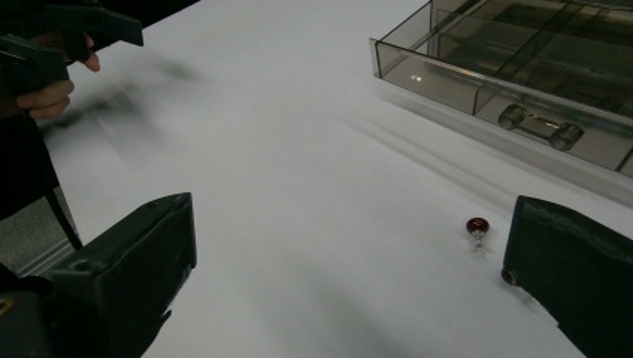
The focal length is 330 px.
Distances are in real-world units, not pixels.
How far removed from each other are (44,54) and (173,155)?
4.47 inches

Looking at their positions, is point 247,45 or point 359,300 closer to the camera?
point 359,300

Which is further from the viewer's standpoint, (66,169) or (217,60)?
(217,60)

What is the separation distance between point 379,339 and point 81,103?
17.12 inches

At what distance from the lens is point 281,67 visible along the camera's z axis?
342 millimetres

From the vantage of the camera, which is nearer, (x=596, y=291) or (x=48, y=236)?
(x=596, y=291)

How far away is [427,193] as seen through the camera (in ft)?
0.663

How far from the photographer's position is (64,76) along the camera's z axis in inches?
9.77

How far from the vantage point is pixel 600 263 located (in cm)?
6.3

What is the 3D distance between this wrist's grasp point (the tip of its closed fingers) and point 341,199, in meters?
0.103

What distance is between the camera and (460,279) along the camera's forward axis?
0.540 ft

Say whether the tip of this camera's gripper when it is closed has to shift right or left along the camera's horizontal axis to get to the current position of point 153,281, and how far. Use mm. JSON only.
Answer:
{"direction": "left", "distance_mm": 43}

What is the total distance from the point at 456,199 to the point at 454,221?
1.6cm

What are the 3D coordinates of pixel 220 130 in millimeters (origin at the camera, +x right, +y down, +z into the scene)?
(-87, -44, 295)

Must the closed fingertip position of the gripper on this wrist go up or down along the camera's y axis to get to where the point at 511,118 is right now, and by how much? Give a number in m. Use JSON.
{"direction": "up", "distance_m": 0.037}

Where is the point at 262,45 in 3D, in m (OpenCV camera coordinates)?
(-0.064, -0.160, 0.387)

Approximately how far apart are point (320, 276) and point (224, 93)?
23.1 cm

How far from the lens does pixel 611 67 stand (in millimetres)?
179

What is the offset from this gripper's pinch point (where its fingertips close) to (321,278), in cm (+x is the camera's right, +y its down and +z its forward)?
(-0.6, 4.9, 7.0)

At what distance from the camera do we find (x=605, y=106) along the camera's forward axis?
0.192 metres

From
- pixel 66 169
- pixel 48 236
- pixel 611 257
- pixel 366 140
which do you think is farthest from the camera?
pixel 48 236

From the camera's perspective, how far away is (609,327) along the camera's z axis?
0.063 meters

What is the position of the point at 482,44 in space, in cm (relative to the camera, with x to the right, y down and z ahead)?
(11.8, -9.6, 22.8)

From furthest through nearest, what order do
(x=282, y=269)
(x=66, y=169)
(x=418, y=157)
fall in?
(x=66, y=169) > (x=418, y=157) > (x=282, y=269)

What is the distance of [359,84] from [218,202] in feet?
0.524

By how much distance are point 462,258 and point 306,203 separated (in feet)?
0.327

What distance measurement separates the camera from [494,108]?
0.175 metres
